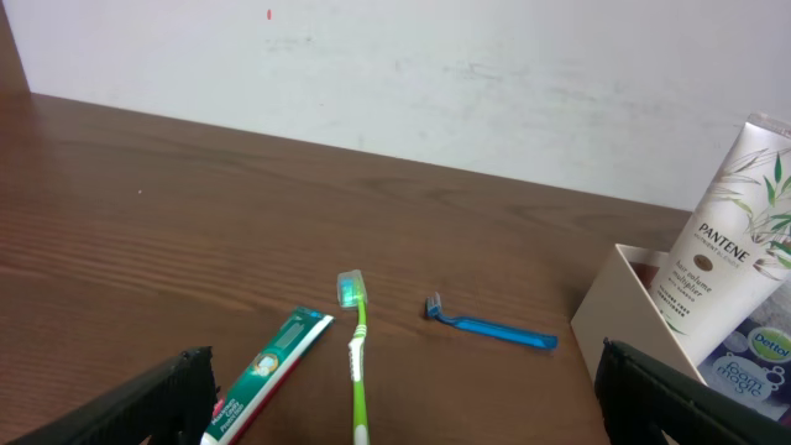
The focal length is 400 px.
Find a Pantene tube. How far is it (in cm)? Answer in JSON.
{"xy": [726, 267], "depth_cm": 22.7}
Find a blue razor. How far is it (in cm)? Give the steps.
Position in the image: (539, 340)
Edges: (426, 303), (553, 349)
Span in pixels = √((553 − 426)² + (349 − 303)²) = 135 px
Physical span ≈ 11.0 cm
Distance = focal length × physical span / span in pixels = 400 × 11.0 / 135 = 32.6 cm
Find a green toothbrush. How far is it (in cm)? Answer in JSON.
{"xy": [352, 297], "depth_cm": 33.1}
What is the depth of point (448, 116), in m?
0.578
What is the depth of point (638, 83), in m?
0.541
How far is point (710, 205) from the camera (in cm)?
24.0
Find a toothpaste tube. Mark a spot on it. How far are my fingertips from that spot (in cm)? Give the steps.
Where the fingertips would meet: pixel (394, 365), depth ≈ 9.5 cm
Toothpaste tube: pixel (251, 391), depth ≈ 23.9 cm
Ahead = object depth − fingertip depth = 23.9 − 9.5 = 14.4 cm
Right of the fingertips ≈ -8.7 cm
Down from the fingertips ≈ 6.7 cm
Straight-line distance = √(ahead² + right² + down²) = √(14.4² + (-8.7)² + 6.7²) = 18.1 cm
